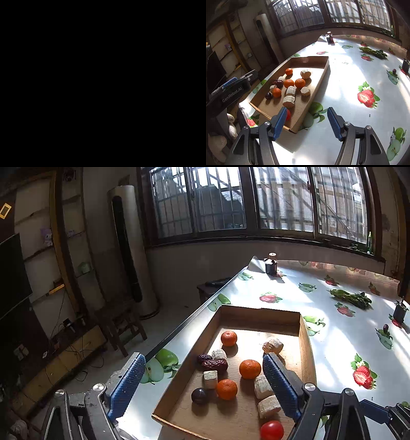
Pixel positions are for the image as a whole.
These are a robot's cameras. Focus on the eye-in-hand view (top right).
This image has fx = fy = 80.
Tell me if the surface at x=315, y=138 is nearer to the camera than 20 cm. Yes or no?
yes
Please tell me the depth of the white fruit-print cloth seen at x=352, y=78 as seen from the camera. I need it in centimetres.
22.4 cm
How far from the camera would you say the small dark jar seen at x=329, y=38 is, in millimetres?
537 mm
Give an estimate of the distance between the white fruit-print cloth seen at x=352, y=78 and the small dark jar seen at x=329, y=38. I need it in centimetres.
49.8 cm
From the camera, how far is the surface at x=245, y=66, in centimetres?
141.1 cm
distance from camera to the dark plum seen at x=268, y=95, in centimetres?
24.9 cm
